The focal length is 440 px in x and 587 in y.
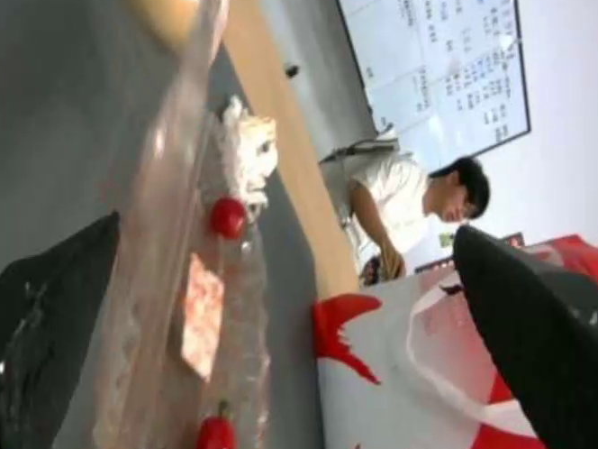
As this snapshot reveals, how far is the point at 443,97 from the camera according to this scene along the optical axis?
3.113 m

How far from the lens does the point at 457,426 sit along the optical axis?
365mm

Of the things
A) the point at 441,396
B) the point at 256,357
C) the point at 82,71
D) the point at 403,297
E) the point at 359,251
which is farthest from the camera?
the point at 359,251

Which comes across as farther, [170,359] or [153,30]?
[153,30]

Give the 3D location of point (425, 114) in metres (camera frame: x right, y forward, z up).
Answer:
(0.890, 3.260, 0.590)

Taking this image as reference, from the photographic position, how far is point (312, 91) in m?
3.405

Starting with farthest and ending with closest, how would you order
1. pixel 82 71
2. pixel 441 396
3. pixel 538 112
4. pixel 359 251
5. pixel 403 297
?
pixel 538 112 > pixel 359 251 > pixel 403 297 > pixel 441 396 > pixel 82 71

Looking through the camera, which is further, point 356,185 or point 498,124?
point 498,124

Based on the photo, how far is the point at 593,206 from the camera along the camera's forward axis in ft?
10.739

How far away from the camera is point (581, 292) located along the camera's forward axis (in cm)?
9.4

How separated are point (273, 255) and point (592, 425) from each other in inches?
14.39

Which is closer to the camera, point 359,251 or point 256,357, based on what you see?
point 256,357

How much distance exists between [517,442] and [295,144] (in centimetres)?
44.3

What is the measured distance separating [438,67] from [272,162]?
2880mm

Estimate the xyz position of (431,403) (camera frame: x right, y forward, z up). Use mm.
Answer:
(112, 384, -115)

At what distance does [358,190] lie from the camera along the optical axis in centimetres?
221.6

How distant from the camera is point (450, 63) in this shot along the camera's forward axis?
9.790 ft

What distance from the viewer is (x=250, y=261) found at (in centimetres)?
30.9

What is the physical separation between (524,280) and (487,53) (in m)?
3.136

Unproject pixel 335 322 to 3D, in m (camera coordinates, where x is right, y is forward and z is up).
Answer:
(0.040, 0.503, -0.083)

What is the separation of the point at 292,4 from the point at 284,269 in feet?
9.360

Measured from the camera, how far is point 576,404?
87mm

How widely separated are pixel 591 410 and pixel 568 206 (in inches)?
145.17
